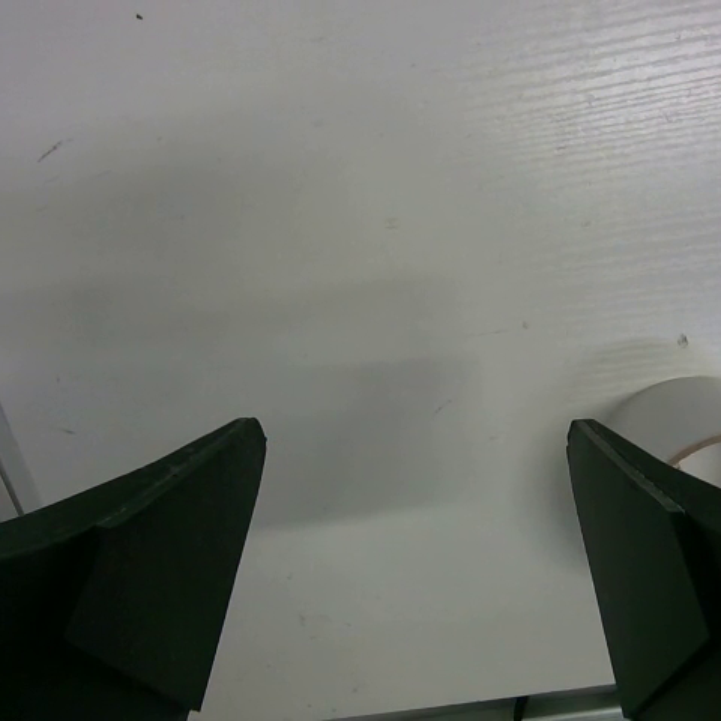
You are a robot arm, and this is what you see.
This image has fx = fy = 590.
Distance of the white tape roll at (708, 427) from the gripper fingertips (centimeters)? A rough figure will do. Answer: 10
